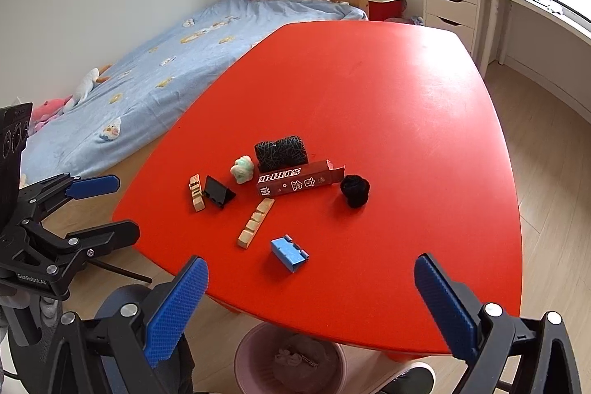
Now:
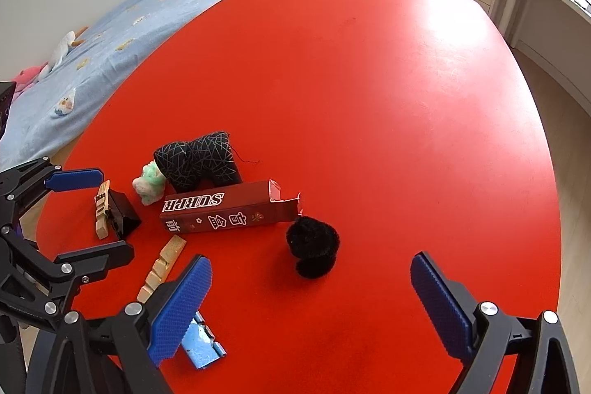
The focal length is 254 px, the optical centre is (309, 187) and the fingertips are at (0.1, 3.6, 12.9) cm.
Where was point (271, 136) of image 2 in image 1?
[320, 140]
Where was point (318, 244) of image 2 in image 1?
[359, 186]
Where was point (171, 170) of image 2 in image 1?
[266, 156]
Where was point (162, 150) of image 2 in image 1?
[260, 144]
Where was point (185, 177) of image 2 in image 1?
[274, 161]
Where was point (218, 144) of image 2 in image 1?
[296, 140]
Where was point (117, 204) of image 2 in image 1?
[219, 183]
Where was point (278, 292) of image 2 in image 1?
[337, 218]
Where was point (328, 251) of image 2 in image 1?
[364, 189]
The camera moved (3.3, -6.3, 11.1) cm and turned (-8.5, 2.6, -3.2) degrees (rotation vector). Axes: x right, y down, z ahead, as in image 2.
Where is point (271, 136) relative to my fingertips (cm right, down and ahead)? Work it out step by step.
Same point in image 1: (320, 140)
Lens distortion: small
With the camera's turn undone = (320, 140) rotated by (8.5, -2.6, 3.2) degrees = (312, 100)
Disparity in x = 312 − 271 = 41 px
Pixels from centre = 312 − 309 = 3 px
Depth = (focal length × move right − pixels from centre × move ahead) ÷ disparity = (254 × 3.3 − 3 × 11.1) ÷ 41 = (838.2 − 33.3) ÷ 41 = 804.9 ÷ 41 = 19.6 cm
Right of the camera = (x − centre x) × depth ÷ focal length = (271 − 309) × 19.6 ÷ 254 = -2.9 cm
Down from the camera = (y − centre y) × depth ÷ focal length = (136 − 187) × 19.6 ÷ 254 = -3.9 cm
From the fingertips = (right, down, depth) − fingertips = (-2.9, -3.9, 19.6) − (0.1, 3.6, 12.9) = (-3.0, -7.5, 6.7) cm
Between the fingers? no
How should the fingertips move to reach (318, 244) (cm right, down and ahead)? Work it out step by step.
Same point in image 1: (359, 186)
Lens distortion: small
With the camera's turn undone = (359, 186) rotated by (8.5, -2.6, 3.2) degrees = (349, 151)
Disparity in y = 151 − 244 = -93 px
Pixels from centre = 151 − 187 = -36 px
Depth = (focal length × move down − pixels from centre × move ahead) ÷ disparity = (254 × (-6.3) − (-36) × 11.1) ÷ (-93) = (-1600.2 − (-399.6)) ÷ (-93) = -1200.6 ÷ (-93) = 12.9 cm
Right of the camera = (x − centre x) × depth ÷ focal length = (318 − 309) × 12.9 ÷ 254 = 0.5 cm
Down from the camera = (y − centre y) × depth ÷ focal length = (244 − 187) × 12.9 ÷ 254 = 2.9 cm
From the fingertips = (right, down, depth) − fingertips = (0.5, 2.9, 12.9) − (0.1, 3.6, 12.9) = (0.4, -0.7, 0.0) cm
Between the fingers? yes
